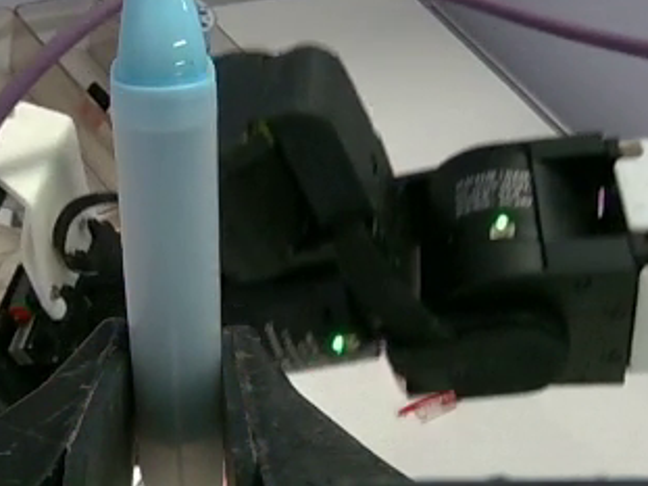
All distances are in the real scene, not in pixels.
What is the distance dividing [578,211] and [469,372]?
0.201 feet

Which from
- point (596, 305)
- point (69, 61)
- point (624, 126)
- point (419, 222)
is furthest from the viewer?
point (624, 126)

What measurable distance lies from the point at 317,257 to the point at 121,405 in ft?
0.534

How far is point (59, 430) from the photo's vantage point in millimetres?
90

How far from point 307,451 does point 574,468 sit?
21.79 inches

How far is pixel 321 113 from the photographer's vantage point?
0.231m

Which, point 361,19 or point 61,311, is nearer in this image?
point 61,311

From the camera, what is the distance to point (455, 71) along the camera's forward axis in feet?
2.895

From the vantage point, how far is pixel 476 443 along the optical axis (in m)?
0.577

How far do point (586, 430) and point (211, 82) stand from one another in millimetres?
574

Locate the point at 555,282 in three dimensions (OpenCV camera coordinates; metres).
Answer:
(0.067, 0.012, 0.249)

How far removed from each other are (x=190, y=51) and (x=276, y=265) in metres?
0.156

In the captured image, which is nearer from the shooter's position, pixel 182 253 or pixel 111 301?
pixel 182 253

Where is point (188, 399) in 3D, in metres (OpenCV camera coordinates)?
(-0.021, 0.024, 0.122)

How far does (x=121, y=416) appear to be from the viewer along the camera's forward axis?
0.095 meters

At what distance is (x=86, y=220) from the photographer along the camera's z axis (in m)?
0.313

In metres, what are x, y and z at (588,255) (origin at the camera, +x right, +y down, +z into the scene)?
(0.076, 0.004, 0.251)

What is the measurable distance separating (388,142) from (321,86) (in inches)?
20.82

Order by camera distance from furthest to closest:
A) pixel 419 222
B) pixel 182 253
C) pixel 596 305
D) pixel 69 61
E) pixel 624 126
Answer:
pixel 624 126 > pixel 69 61 > pixel 419 222 > pixel 596 305 > pixel 182 253

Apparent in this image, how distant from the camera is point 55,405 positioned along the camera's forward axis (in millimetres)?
98

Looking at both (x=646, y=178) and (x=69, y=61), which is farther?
(x=69, y=61)

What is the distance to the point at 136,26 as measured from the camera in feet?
0.336

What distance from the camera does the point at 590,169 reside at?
0.915 feet
